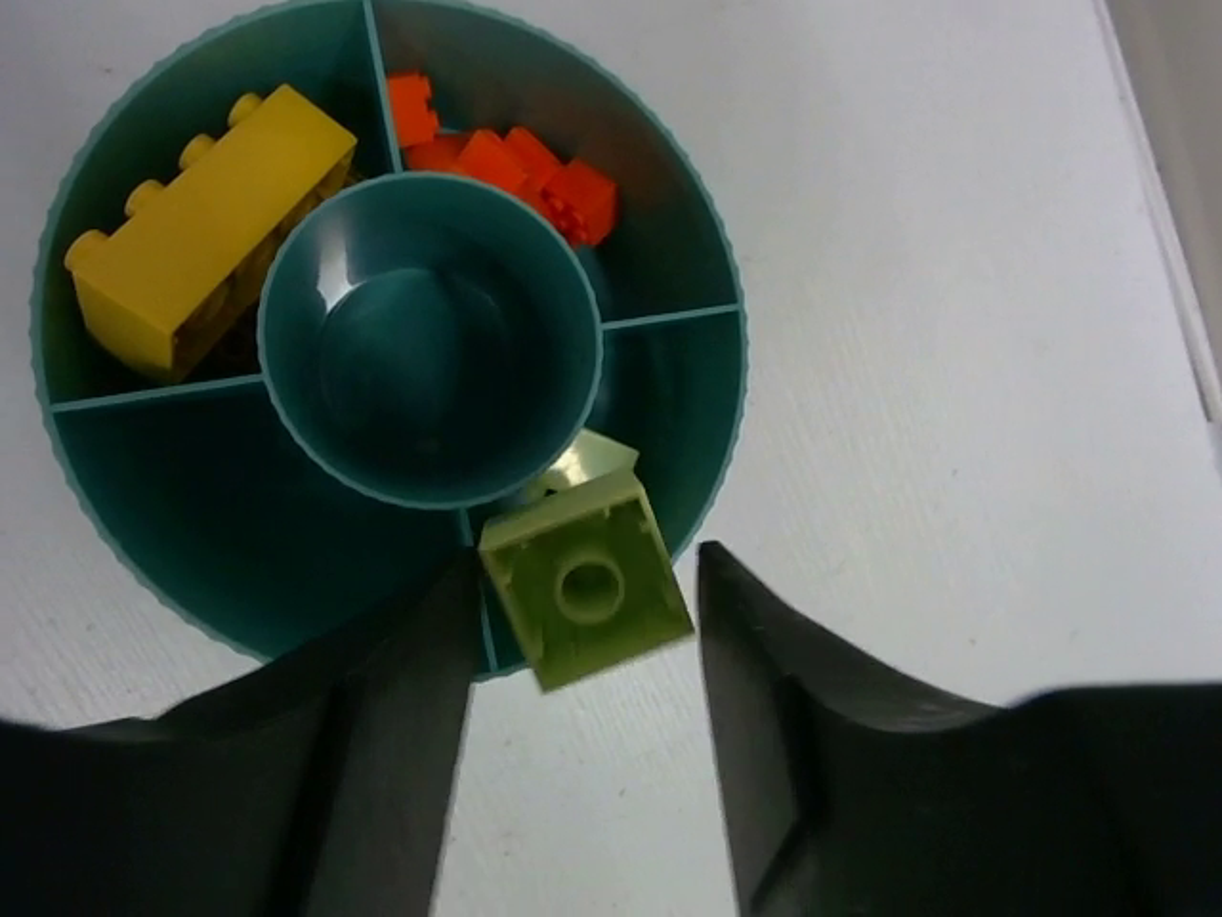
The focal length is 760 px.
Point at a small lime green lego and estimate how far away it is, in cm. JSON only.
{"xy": [575, 562], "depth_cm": 13.7}
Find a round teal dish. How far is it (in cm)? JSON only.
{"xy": [249, 533], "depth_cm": 19.9}
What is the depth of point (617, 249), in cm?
22.0
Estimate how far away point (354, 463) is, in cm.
16.4
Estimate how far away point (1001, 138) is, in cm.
31.4
